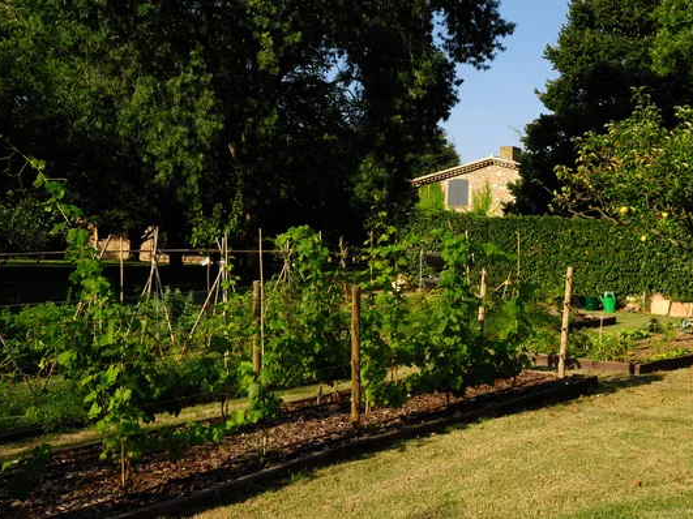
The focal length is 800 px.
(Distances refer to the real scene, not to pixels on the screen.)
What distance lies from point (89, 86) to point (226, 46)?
431cm

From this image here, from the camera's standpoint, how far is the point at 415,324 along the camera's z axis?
28.4 feet

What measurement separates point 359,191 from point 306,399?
13.3 m

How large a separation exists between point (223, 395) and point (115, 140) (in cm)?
1820

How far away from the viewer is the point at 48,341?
19.1ft

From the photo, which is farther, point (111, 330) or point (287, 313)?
point (287, 313)

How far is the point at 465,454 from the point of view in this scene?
7040 millimetres

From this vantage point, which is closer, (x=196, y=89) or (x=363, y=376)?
(x=363, y=376)

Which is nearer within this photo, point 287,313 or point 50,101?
point 287,313

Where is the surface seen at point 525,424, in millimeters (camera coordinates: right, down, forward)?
(1842, 1701, 8211)

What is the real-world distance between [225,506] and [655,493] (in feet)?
10.4

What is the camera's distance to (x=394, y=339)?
330 inches

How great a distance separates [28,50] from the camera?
83.7 ft

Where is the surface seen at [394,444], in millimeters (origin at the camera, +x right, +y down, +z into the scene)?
(453, 1734, 7478)

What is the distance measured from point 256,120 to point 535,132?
1347 centimetres

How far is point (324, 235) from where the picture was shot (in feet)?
93.7

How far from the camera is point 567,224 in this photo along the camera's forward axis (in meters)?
21.4

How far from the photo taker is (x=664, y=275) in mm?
19470

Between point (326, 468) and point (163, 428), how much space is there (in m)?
1.40

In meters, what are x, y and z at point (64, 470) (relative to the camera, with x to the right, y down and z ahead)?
(-2.26, 1.69, 6.39)

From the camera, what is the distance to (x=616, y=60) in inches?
1144

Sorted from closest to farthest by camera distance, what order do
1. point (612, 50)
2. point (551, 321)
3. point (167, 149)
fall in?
point (551, 321)
point (167, 149)
point (612, 50)

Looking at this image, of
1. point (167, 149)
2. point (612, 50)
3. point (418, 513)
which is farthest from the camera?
point (612, 50)
